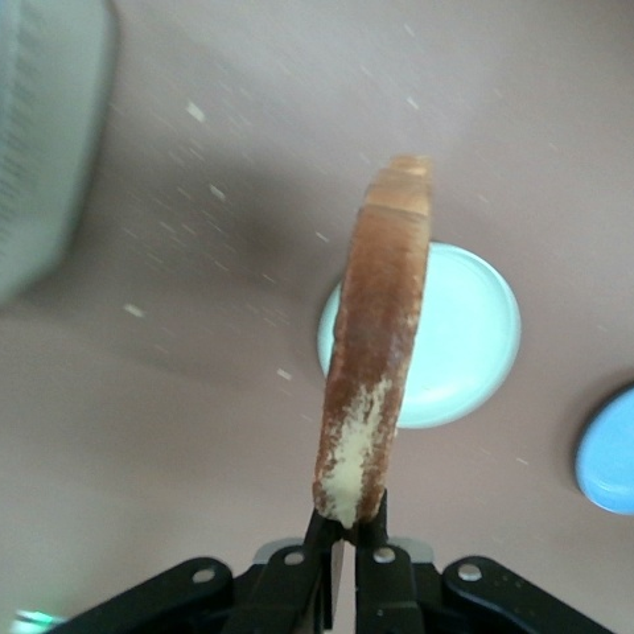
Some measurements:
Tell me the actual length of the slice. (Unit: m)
0.102 metres
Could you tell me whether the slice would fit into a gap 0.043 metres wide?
Yep
